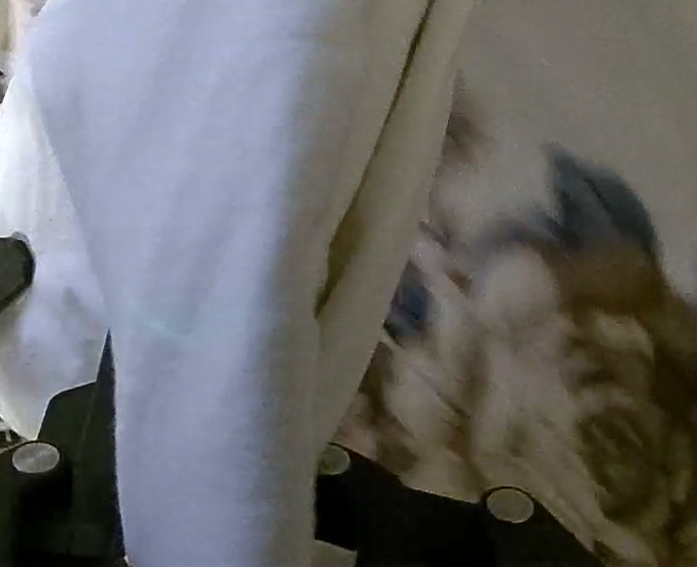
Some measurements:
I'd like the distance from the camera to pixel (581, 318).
11.9 cm
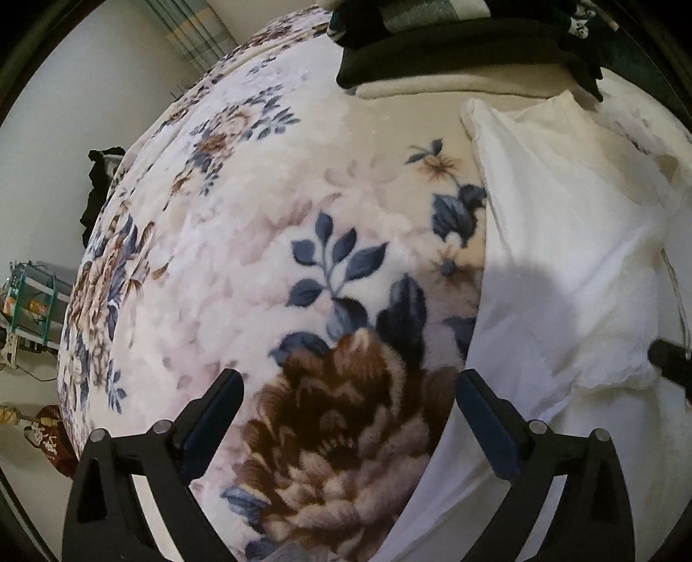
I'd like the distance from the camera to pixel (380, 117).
20.8 cm
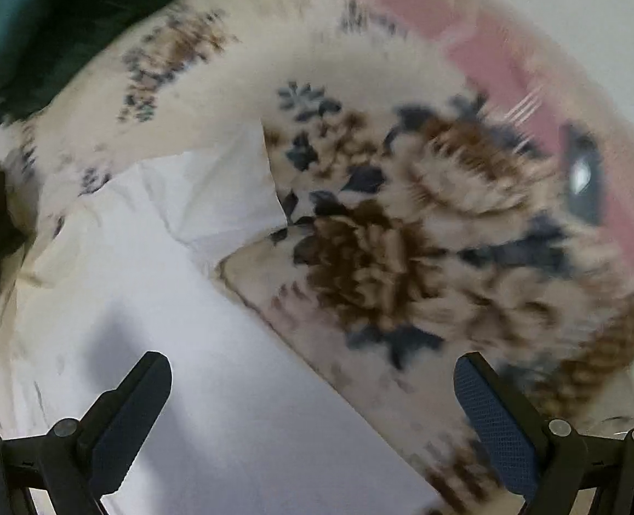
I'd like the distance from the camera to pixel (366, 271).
29.3 cm
